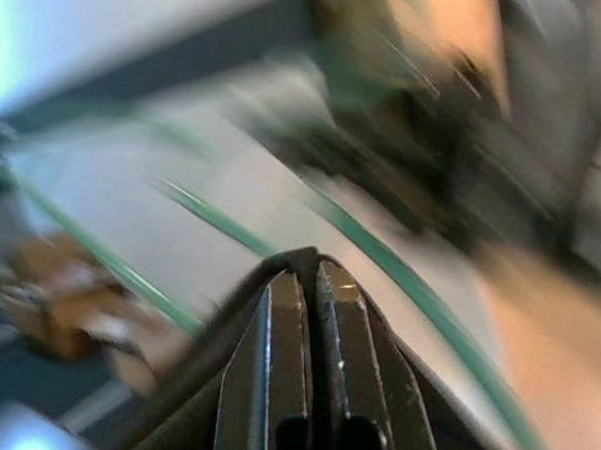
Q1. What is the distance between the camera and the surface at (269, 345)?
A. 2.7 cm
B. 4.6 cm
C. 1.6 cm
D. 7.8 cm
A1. D

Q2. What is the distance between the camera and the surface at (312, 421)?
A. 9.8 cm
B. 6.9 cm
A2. B

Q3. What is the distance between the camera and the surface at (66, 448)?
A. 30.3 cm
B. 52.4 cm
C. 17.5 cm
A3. B

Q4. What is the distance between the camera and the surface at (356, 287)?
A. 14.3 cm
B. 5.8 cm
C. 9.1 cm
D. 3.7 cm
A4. C

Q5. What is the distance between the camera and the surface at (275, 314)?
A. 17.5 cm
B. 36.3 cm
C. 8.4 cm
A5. C

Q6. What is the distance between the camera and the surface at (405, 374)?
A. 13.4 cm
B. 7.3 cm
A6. B

